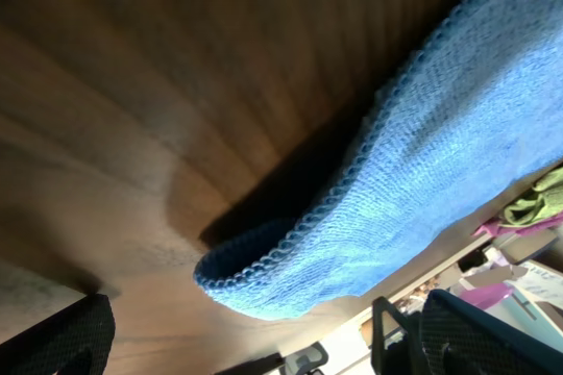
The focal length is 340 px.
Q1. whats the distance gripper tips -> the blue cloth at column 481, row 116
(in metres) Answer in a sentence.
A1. The Euclidean distance from the gripper fingertips to the blue cloth is 0.107 metres.

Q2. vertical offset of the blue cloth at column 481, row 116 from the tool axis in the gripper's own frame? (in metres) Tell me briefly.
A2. It's 0.041 metres up in the gripper's frame.

